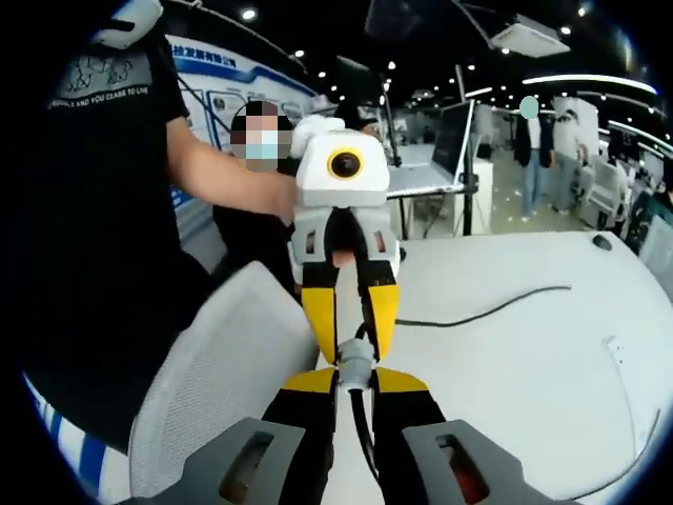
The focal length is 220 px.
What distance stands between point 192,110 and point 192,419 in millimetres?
1922

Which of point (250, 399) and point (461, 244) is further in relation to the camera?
point (461, 244)

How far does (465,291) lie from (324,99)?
4780mm

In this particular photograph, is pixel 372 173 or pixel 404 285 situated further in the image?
pixel 404 285

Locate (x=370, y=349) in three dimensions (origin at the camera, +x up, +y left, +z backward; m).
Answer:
(-0.047, -0.012, -0.110)

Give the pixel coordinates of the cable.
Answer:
(364, 421)

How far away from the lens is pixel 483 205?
68.21 inches

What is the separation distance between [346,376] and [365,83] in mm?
1674

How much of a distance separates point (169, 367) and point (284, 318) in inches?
8.60

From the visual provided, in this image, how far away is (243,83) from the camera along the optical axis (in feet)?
5.593

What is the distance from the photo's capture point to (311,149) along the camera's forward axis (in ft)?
0.468

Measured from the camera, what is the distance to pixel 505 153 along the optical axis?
372.9 centimetres

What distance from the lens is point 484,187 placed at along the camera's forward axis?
163.6cm

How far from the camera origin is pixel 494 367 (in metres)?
0.257

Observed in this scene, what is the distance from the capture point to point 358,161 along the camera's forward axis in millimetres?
150

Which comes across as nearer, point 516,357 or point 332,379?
point 332,379

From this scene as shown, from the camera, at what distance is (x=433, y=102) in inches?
135.13

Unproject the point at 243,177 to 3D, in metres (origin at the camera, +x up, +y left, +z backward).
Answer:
(0.115, 0.142, -0.267)
